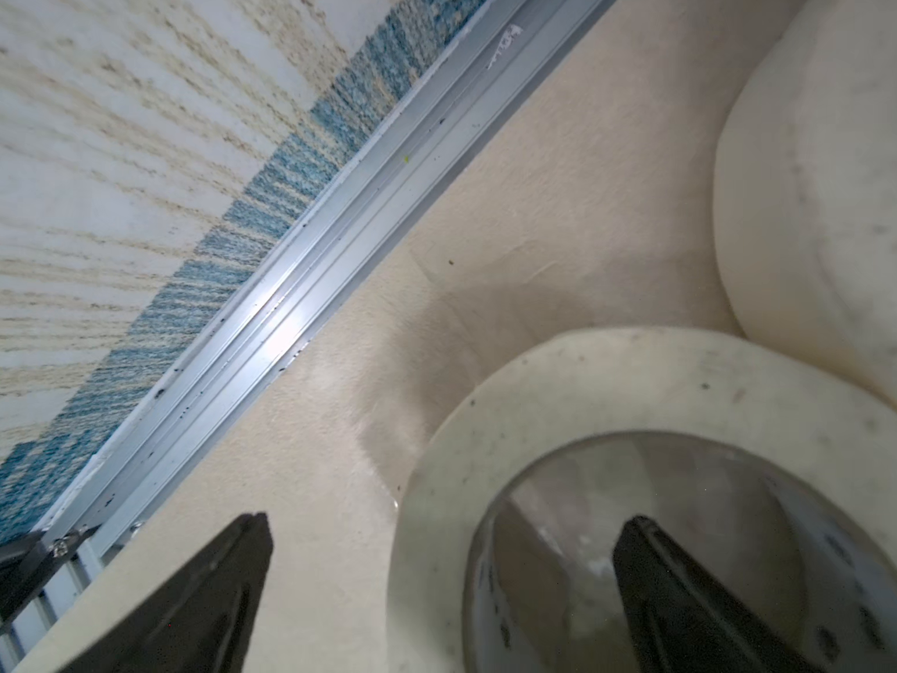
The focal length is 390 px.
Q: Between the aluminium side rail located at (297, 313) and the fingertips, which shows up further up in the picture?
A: the aluminium side rail located at (297, 313)
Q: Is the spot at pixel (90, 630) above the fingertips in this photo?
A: no
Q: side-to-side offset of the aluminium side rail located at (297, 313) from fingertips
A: left 7.3 centimetres
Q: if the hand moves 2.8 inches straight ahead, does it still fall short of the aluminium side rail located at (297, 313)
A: yes
